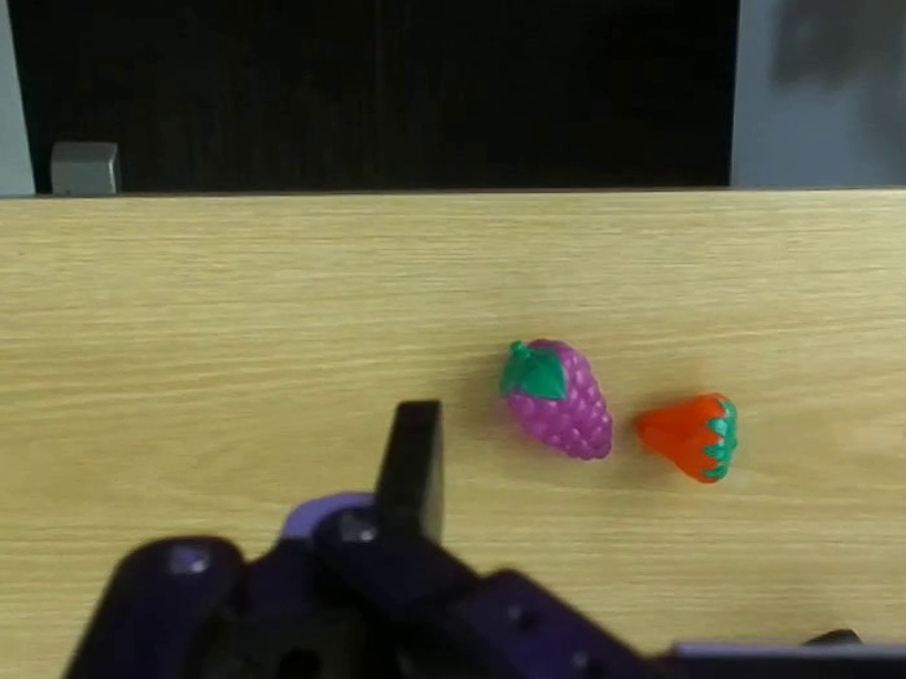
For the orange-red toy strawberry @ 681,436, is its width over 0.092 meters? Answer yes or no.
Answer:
No.
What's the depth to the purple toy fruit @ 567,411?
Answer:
Around 0.464 meters.
